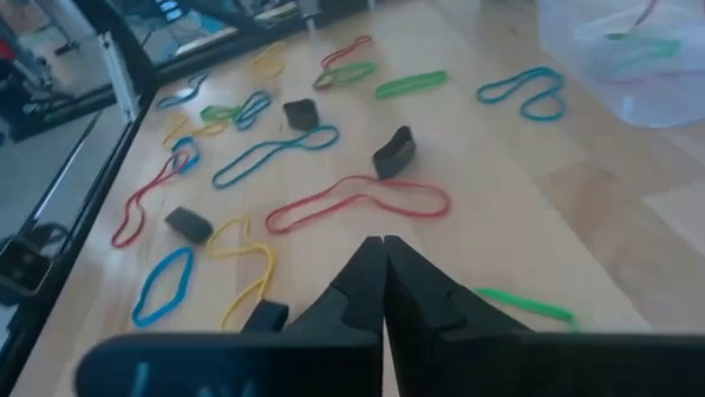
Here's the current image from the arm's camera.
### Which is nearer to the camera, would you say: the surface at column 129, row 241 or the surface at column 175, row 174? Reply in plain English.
The closer one is the surface at column 129, row 241.

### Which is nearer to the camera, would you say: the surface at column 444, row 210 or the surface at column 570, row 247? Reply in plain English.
The closer one is the surface at column 570, row 247.

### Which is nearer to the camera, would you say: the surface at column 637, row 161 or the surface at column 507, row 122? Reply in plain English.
The closer one is the surface at column 637, row 161.

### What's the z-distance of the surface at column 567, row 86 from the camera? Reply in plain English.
343 mm.

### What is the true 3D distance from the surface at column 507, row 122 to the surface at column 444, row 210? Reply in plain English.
Around 112 mm.

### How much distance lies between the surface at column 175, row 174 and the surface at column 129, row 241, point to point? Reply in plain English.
Roughly 98 mm.

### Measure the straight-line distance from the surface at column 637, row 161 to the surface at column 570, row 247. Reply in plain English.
I'd say 89 mm.

